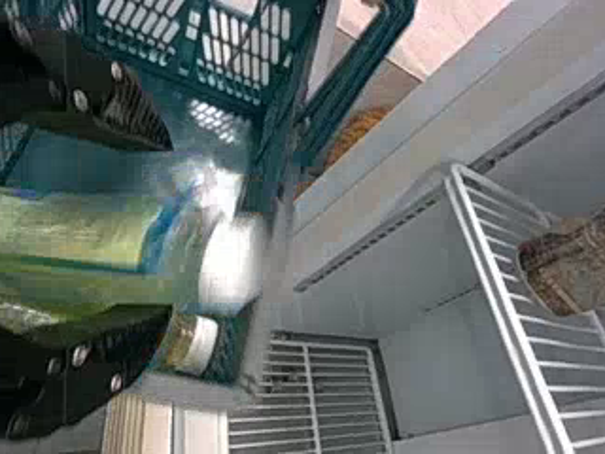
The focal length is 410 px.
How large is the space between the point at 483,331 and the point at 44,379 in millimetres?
662

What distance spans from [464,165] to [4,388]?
35.2 centimetres

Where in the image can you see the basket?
(225, 36)

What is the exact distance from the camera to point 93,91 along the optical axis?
129 millimetres

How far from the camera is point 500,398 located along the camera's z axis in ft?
2.018

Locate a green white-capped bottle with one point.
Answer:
(80, 250)

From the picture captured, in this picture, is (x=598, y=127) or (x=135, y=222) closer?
(x=135, y=222)

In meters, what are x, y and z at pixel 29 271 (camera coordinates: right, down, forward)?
(-0.112, 0.018, 0.168)

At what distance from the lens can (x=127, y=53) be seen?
1.020ft

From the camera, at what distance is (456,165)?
1.167 feet

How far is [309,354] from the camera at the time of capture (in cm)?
76.2

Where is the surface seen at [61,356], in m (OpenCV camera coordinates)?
(-0.072, 0.039, 0.122)

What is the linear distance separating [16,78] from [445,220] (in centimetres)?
42.1

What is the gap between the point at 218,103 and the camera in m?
0.346

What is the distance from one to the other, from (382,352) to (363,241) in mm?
446

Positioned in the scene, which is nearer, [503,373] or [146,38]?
[146,38]

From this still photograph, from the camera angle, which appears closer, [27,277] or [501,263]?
[27,277]

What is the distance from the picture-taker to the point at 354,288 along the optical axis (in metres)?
0.599

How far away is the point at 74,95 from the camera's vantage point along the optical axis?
0.119 meters
